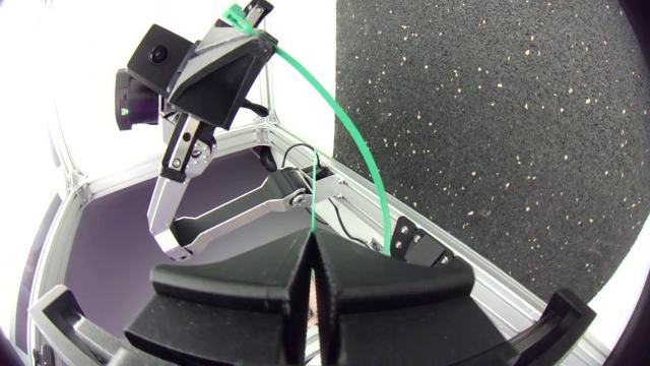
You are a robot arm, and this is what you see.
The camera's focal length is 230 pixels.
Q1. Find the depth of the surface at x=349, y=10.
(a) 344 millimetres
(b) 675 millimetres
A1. a

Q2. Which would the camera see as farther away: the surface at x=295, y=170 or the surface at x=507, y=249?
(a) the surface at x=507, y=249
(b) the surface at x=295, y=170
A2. b

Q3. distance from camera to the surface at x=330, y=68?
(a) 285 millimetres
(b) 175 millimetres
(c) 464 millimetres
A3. c

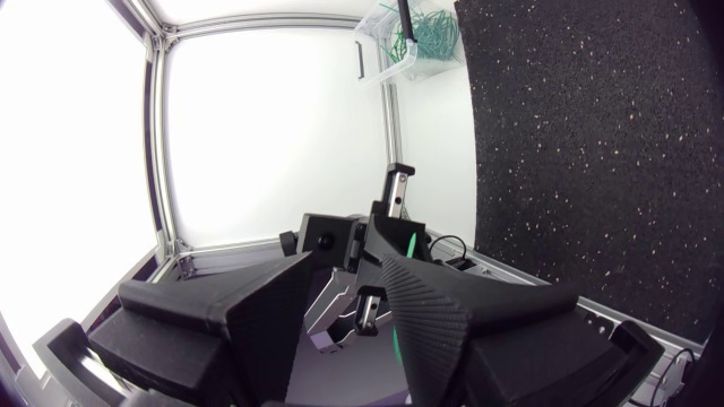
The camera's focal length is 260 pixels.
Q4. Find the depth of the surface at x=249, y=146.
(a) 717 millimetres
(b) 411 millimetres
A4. a

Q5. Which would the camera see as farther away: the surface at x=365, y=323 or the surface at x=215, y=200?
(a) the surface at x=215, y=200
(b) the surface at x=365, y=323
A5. a

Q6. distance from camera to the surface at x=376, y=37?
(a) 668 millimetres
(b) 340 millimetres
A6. a

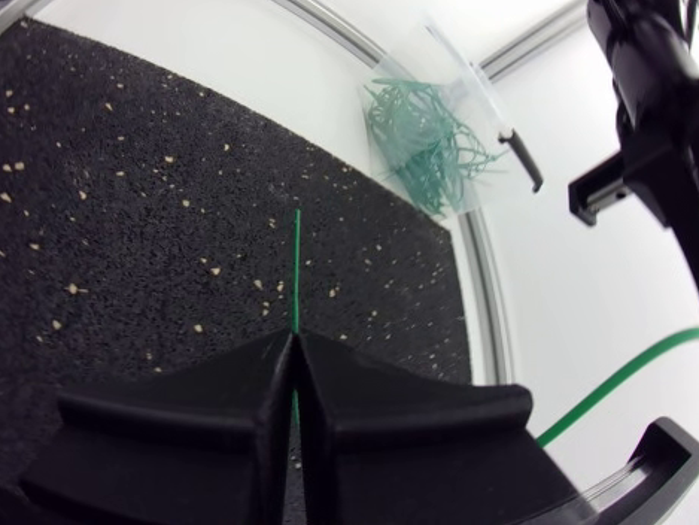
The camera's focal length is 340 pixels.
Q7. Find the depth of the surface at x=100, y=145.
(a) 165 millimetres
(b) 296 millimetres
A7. a

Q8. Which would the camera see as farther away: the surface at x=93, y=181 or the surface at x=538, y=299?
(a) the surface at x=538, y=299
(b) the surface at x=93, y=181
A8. a

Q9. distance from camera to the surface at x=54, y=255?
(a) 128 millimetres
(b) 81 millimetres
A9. a

